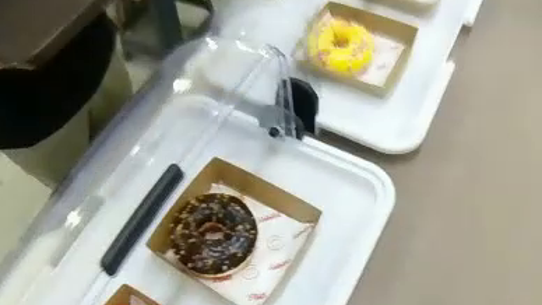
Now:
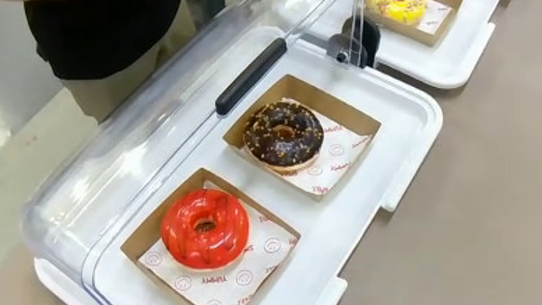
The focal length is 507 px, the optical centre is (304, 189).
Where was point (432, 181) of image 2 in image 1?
[385, 270]
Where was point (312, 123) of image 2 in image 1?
[243, 219]
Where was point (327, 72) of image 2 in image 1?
[262, 144]
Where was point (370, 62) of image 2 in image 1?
[310, 129]
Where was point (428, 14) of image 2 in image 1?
[378, 57]
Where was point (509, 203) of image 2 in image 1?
[474, 287]
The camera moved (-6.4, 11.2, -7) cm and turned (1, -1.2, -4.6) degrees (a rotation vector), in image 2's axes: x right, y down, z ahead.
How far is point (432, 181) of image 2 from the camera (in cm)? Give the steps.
Same point in image 1: (385, 270)
Lens distortion: small
Corrected for the turn = (385, 270) rotated by (-1, 1.2, 4.6) degrees = (389, 286)
Disparity in y = 286 − 181 = 105 px
Pixels from centre = 286 − 189 = 97 px
Depth = (focal length × move down − pixels from centre × move ahead) ÷ disparity = (507 × 11.2 − 97 × (-7)) ÷ 105 = (5678.4 − (-679)) ÷ 105 = 6357.4 ÷ 105 = 60.5 cm
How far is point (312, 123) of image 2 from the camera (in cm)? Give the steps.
Same point in image 1: (243, 219)
Lens distortion: small
Corrected for the turn = (243, 219) rotated by (-1, 1.2, 4.6) degrees = (251, 223)
Disparity in y = 223 − 123 = 100 px
Pixels from centre = 223 − 189 = 34 px
Depth = (focal length × move down − pixels from centre × move ahead) ÷ disparity = (507 × 11.2 − 34 × (-7)) ÷ 100 = (5678.4 − (-238)) ÷ 100 = 5916.4 ÷ 100 = 59.2 cm
